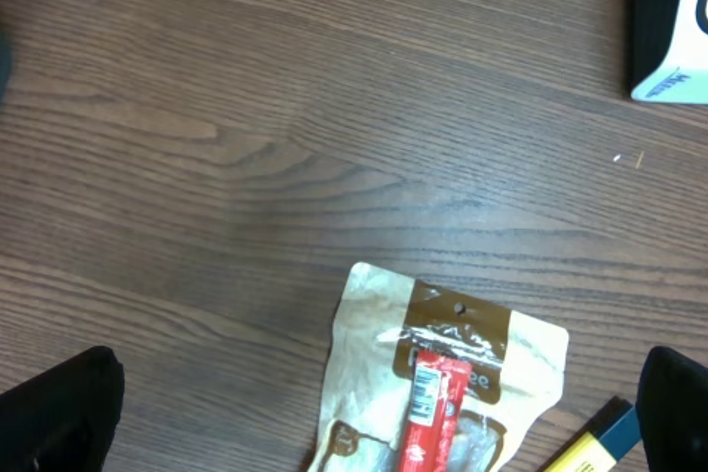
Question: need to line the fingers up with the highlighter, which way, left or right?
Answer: Right.

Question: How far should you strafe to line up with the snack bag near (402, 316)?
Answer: Right 19 millimeters.

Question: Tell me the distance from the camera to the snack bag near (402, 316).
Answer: 315 millimeters.

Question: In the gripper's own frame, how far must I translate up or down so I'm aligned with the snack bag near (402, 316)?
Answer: Down 132 millimeters.

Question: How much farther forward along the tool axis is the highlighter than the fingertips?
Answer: 142 millimeters.

